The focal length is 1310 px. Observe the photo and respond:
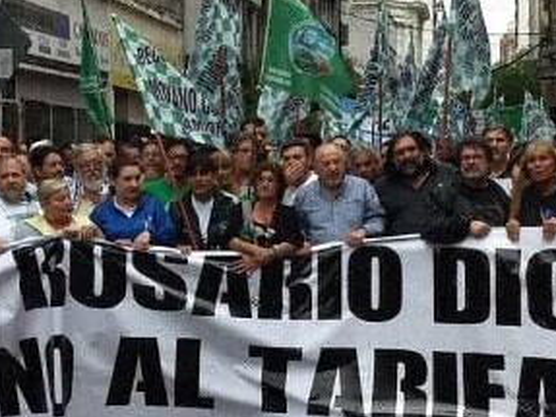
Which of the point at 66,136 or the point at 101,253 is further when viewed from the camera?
the point at 66,136

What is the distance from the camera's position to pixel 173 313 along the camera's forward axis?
25.3ft

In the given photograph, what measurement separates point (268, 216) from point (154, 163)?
4.32ft

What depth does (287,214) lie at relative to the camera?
26.1 ft

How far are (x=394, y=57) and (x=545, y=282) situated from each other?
11210 millimetres

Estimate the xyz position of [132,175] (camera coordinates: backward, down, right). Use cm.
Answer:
(-809, -20, -89)

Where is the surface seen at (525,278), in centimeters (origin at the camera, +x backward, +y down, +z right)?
(-735, 39, 139)

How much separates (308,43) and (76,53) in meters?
11.2

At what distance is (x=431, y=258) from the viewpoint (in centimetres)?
754

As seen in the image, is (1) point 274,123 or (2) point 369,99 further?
(2) point 369,99

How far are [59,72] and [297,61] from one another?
34.0 ft

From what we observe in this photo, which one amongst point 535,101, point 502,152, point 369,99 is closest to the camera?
point 502,152

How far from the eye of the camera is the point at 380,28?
16.3 meters

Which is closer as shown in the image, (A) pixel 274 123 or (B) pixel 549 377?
(B) pixel 549 377

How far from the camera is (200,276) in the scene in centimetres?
772

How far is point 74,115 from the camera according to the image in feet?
75.8

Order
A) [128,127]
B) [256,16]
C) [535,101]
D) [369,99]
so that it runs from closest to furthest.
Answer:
[369,99]
[535,101]
[128,127]
[256,16]

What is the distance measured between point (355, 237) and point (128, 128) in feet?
63.0

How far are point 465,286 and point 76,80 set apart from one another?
644 inches

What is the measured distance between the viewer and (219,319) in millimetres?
7676

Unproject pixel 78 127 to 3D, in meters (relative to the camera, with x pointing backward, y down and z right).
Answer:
(-23.40, -1.45, -3.55)

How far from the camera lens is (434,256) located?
7.53 metres

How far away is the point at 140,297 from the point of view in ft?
25.3
